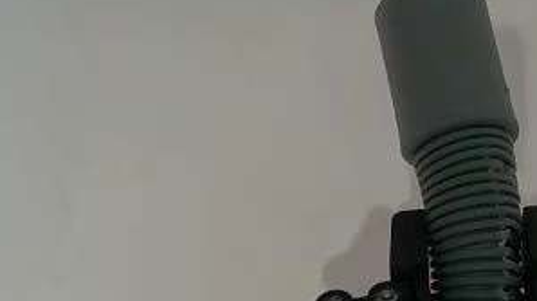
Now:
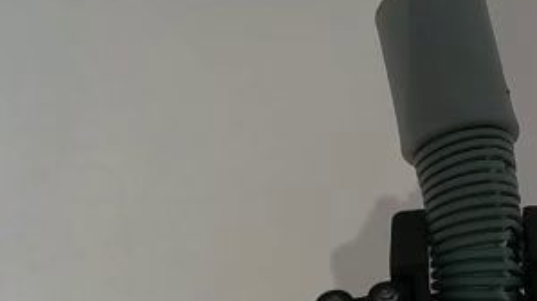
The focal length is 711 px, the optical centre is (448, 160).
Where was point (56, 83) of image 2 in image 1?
[46, 113]
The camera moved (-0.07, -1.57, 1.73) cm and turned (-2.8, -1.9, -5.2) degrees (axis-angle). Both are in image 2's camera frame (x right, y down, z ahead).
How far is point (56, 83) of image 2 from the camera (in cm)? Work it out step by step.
Match in image 1: (46, 113)
Lens distortion: small
With the camera's turn undone = (46, 113) rotated by (2.8, 1.9, 5.2) degrees = (82, 44)
Parallax in y = 44 − 83 = -39 px
Pixels from centre = 44 − 160 = -116 px
Depth = (focal length × move down − pixels from centre × move ahead) / parallax = (711 × (-1.57) − (-116) × 1.73) / (-39) = (-1116.27 − (-200.68)) / (-39) = -915.59 / (-39) = 23.5 cm
